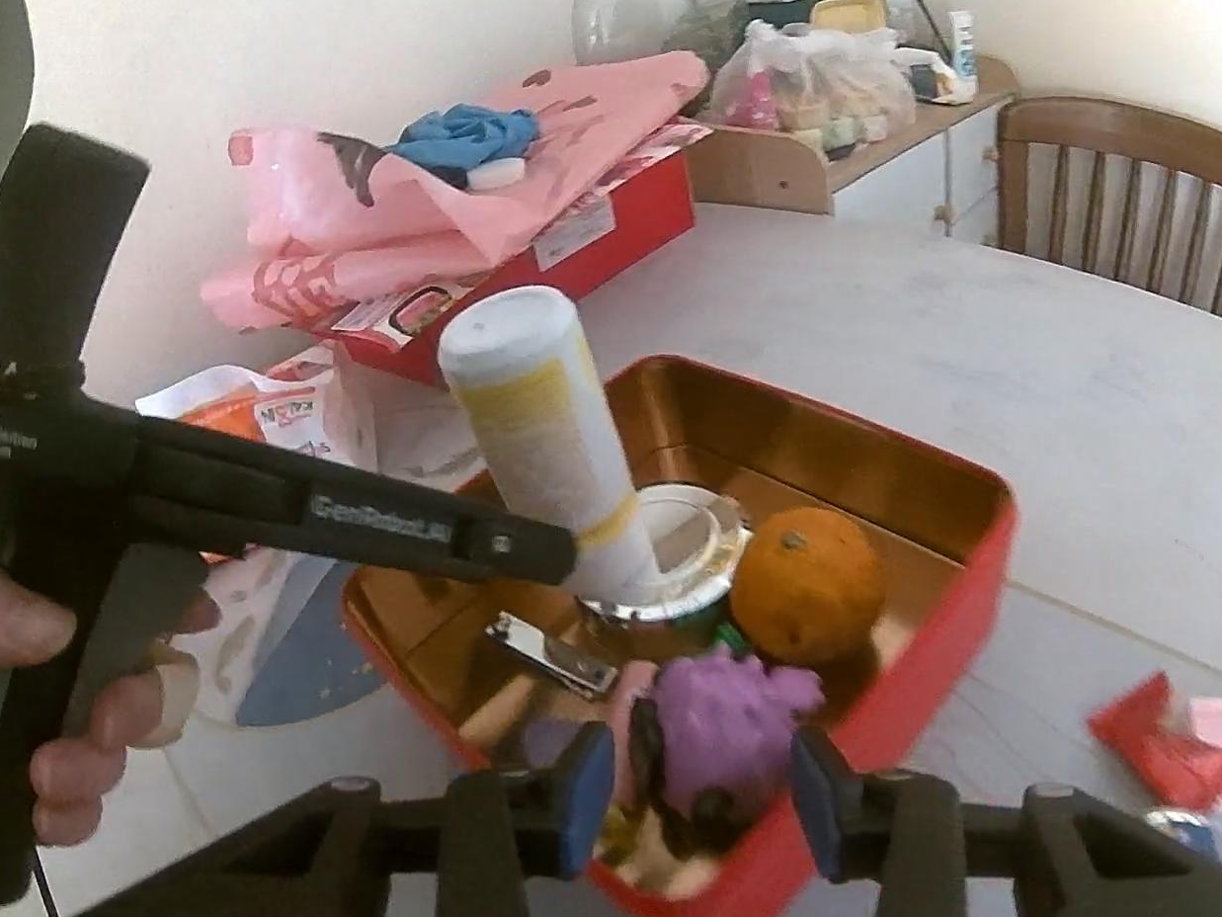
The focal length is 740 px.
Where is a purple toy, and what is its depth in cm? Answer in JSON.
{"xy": [728, 717], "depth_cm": 20.4}
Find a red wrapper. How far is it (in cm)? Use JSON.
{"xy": [1183, 771], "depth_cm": 19.8}
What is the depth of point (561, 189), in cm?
36.4
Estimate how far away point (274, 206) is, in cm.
37.1
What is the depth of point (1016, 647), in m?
0.264
